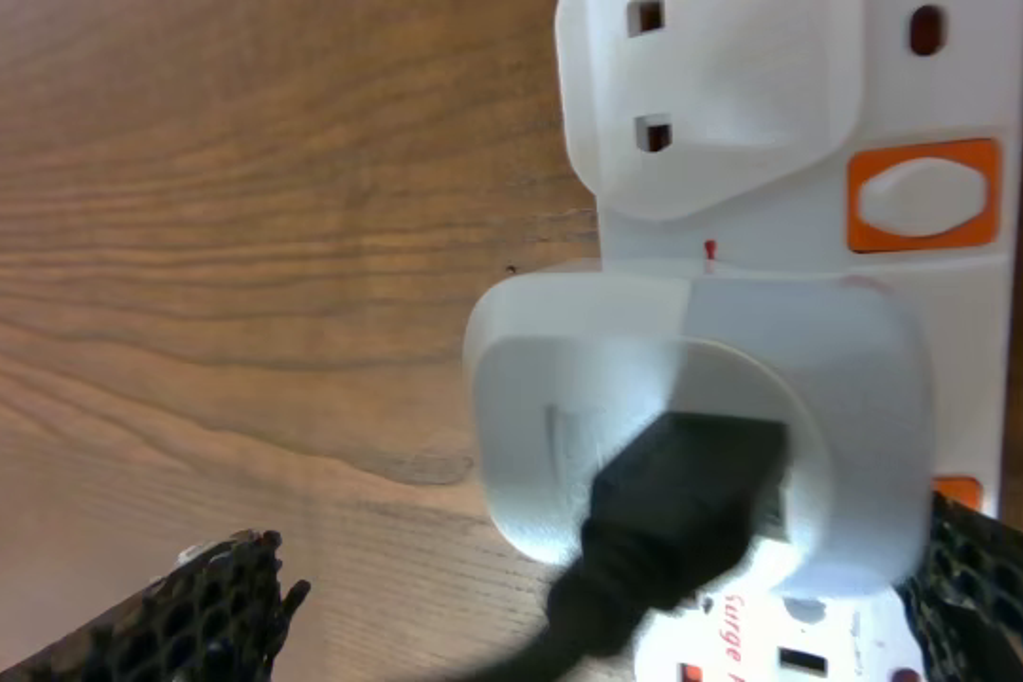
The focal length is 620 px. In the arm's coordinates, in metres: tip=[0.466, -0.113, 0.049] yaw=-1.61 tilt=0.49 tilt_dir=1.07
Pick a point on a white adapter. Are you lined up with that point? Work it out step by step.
White adapter: at (796, 125)
Spot straight below the gripper: (566, 555)
Error right in the image ≈ 0.027 m
Error up in the image ≈ 0.066 m
Image right, in the arm's axes = (cos(yaw), sin(yaw)) = (cos(-1.61), sin(-1.61)) = (-0.039, -0.999)
Image up, in the arm's axes = (-sin(yaw), cos(yaw)) = (0.999, -0.039)
Move = error right × image right + error up × image up = 0.027 × (-0.039, -0.999) + 0.066 × (0.999, -0.039) = (0.065, -0.030) m
Goal = tip + move = (0.466, -0.113) + (0.065, -0.030) = (0.531, -0.143) m
Distance to move = √(0.065² + (-0.030)²) = 0.072 m
Lined up (within 0.02 m)? 0.072 ≥ 0.02, so no
